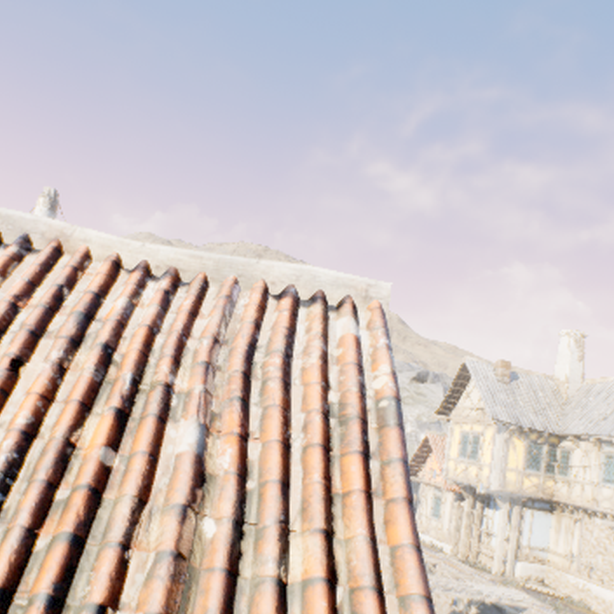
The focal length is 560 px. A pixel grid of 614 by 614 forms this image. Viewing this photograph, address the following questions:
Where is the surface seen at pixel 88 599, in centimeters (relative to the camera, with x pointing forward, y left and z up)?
(167, 70, -94)

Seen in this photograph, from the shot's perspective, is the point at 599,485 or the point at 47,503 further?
the point at 599,485

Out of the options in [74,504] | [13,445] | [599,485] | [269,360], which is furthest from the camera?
[599,485]

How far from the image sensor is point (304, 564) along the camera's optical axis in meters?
1.99

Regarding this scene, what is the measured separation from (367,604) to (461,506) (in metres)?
31.4

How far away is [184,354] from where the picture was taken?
2836mm

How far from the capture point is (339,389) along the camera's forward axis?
2.88m

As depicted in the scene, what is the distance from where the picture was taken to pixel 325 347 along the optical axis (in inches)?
123

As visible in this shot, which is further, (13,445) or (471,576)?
(471,576)

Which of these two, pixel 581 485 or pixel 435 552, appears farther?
pixel 435 552

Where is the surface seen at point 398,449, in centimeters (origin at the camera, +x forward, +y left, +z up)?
(255, -41, -66)

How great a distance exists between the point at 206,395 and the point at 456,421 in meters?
28.2

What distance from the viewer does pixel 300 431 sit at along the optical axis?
2570mm

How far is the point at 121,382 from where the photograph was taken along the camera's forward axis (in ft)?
8.15

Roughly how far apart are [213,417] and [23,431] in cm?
81

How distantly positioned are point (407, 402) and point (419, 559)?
70070 millimetres

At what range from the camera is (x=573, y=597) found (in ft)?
79.1

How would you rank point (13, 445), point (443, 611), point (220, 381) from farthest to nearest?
point (443, 611) > point (220, 381) > point (13, 445)

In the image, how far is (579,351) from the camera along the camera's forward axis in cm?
2923

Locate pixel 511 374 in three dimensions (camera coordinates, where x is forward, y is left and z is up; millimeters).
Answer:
(28665, -10055, -3502)

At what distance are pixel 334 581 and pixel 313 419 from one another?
787mm

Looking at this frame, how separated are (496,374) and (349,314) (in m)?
26.4

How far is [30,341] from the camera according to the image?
2604 mm
